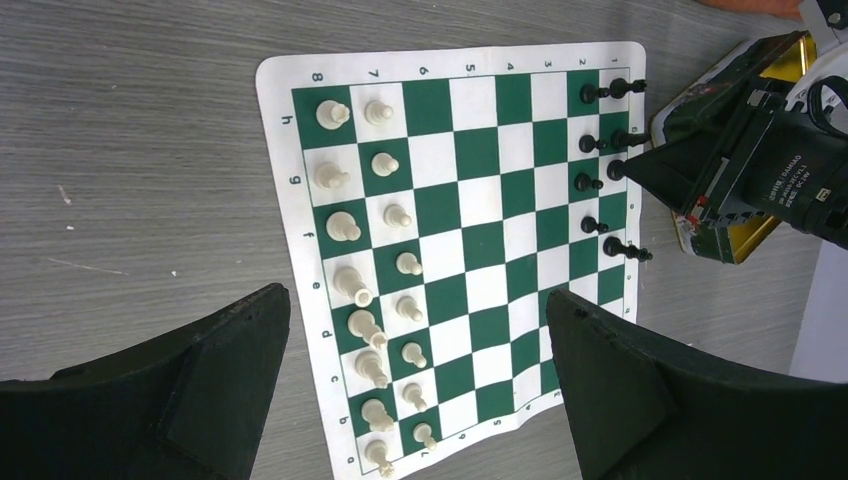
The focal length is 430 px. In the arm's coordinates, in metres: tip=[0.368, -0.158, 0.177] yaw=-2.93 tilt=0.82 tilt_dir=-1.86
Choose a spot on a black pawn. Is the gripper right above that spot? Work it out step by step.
Black pawn: at (590, 225)
Spot straight below the gripper: (312, 232)
Offset right in the picture ≈ 0.251 m
Offset up in the picture ≈ -0.009 m
Picture right, in the arm's axes = (cos(yaw), sin(yaw)) = (cos(-2.93), sin(-2.93)) = (-0.978, -0.210)
Picture up, in the arm's axes = (-sin(yaw), cos(yaw)) = (0.210, -0.978)
Move = offset right × picture right + offset up × picture up = 0.251 × (-0.978, -0.210) + (-0.009) × (0.210, -0.978) = (-0.247, -0.044) m
New position = tip + move = (0.368, -0.158) + (-0.247, -0.044) = (0.121, -0.202) m
Length of the move = √((-0.247)² + (-0.044)²) = 0.251 m
Lined up (within 0.02 m)? 0.251 ≥ 0.02, so no
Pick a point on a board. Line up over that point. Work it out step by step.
Board: at (487, 125)
Spot straight below the gripper: (312, 232)
Offset right in the picture ≈ 0.135 m
Offset up in the picture ≈ 0.074 m
Picture right, in the arm's axes = (cos(yaw), sin(yaw)) = (cos(-2.93), sin(-2.93)) = (-0.978, -0.210)
Picture up, in the arm's axes = (-sin(yaw), cos(yaw)) = (0.210, -0.978)
Move = offset right × picture right + offset up × picture up = 0.135 × (-0.978, -0.210) + 0.074 × (0.210, -0.978) = (-0.116, -0.101) m
New position = tip + move = (0.368, -0.158) + (-0.116, -0.101) = (0.252, -0.259) m
Length of the move = √((-0.116)² + (-0.101)²) = 0.154 m
Already lined up (within 0.02 m)? 0.154 ≥ 0.02, so no
